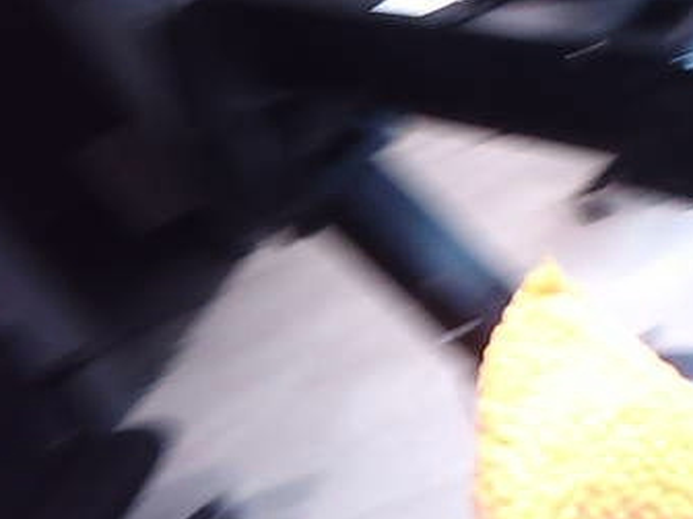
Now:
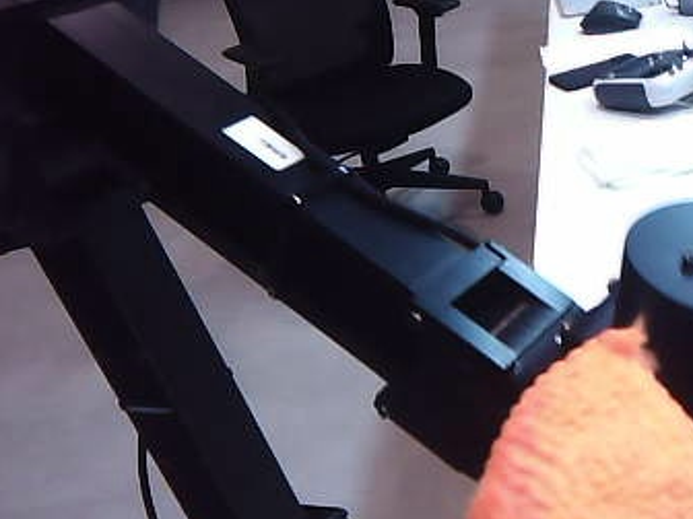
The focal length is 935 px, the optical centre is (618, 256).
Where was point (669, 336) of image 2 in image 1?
moved
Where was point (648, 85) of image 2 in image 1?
out of view
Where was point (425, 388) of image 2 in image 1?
moved
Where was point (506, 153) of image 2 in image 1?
out of view
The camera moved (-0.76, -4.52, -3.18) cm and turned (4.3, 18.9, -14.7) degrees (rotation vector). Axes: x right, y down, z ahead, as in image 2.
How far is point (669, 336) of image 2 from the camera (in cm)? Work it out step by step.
Same point in image 1: it moved, so can't triangulate
Estimated depth ~ 25.9 cm
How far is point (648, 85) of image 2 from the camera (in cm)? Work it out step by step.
Same point in image 1: out of view, so can't triangulate
Estimated depth ~ 136.6 cm
